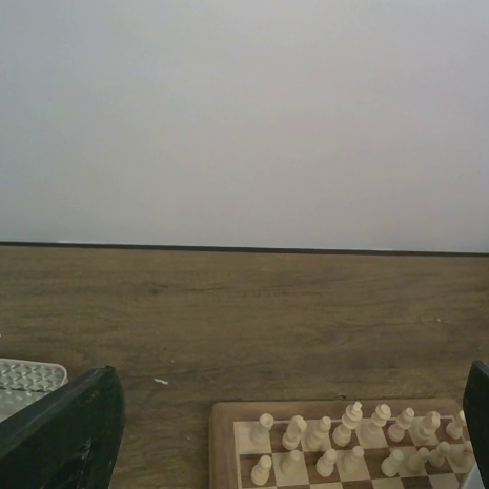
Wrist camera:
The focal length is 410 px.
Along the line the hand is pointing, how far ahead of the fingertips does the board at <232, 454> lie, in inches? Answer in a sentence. The board at <232, 454> lies ahead of the gripper tips, along the gripper axis, by 7.3 inches.
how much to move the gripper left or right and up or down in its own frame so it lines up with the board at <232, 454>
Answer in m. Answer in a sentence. The in-plane displacement from the gripper axis to the board at <232, 454> amounts to 0.055 metres left and 0.262 metres down.
